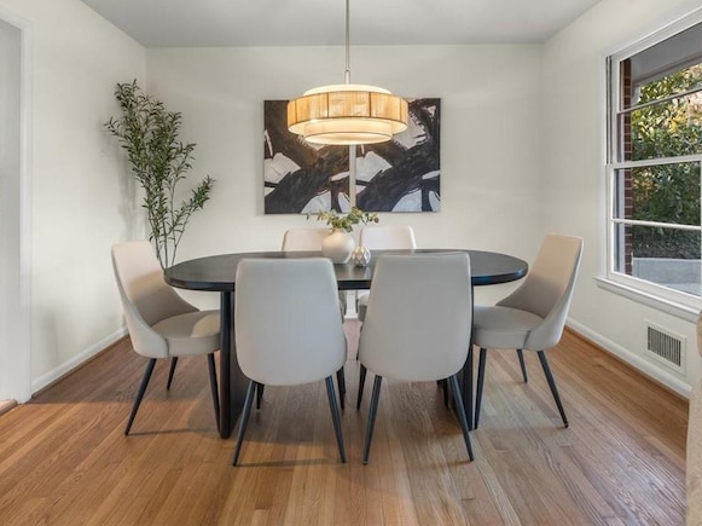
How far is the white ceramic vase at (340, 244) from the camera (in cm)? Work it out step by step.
Opposite edges: (338, 229), (338, 264)
Actual size: about 20.0 cm
Size in the image = 264 - 229 = 35 px
Focal length: about 460 px
Depth = focal length * actual size / size in the image = 460 * 20.0 / 35 = 262.9 cm
